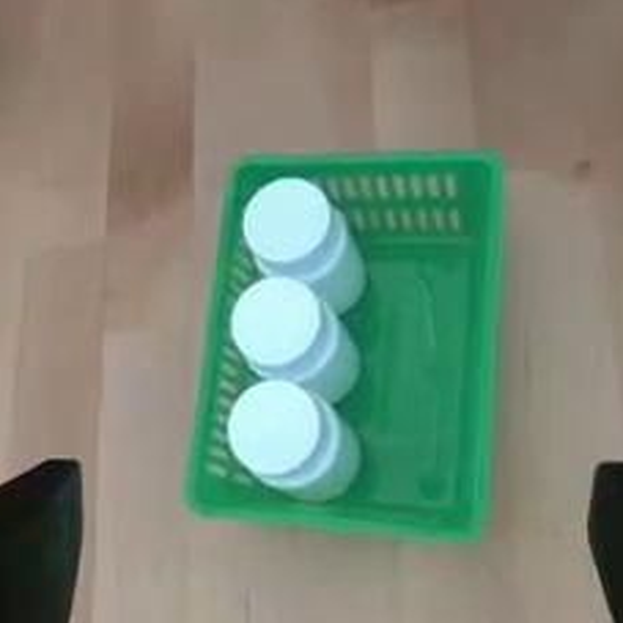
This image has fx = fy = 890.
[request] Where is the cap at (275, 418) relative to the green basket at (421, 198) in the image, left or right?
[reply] Left
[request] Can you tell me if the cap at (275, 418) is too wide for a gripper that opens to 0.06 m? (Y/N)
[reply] N
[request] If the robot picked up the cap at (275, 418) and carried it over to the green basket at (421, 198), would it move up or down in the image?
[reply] Up
